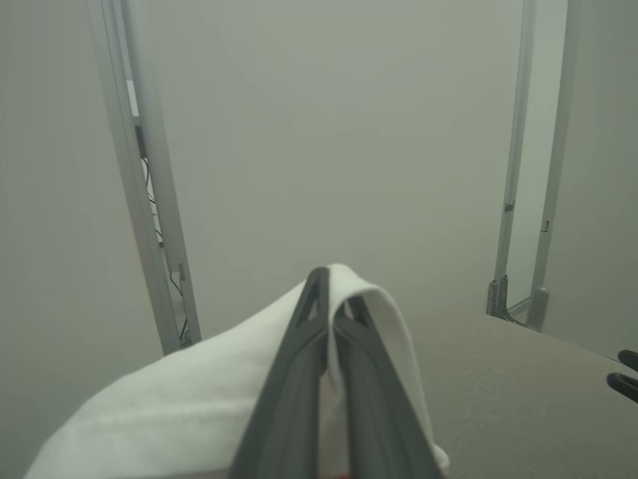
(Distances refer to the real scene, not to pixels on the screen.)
<question>Calculate the distance from point <241, 232> to point <485, 356>.</question>
<answer>About 49.8 cm.</answer>
<question>Measure how far point <452, 332> and point <241, 261> are from each other.</question>
<answer>Just about 43.6 cm.</answer>
<question>Point <485, 356> and point <303, 52>: which is further from the camera?</question>
<answer>point <303, 52></answer>
